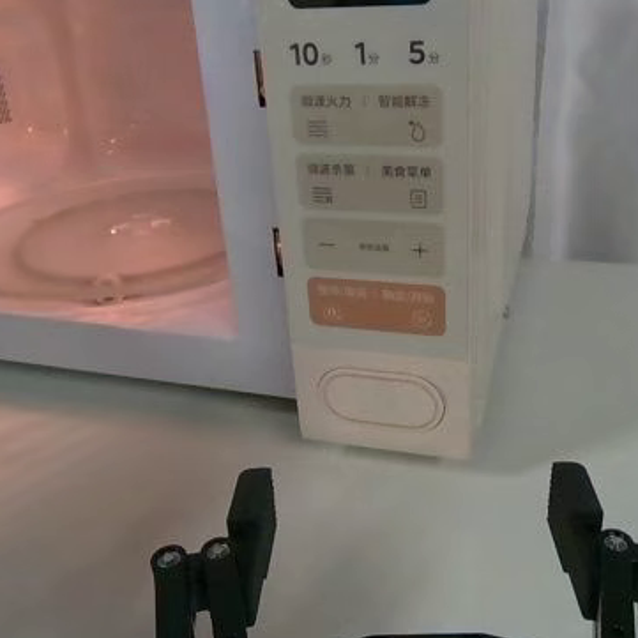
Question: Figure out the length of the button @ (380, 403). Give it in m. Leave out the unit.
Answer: 0.056

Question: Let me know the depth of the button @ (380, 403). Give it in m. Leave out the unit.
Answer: 0.310

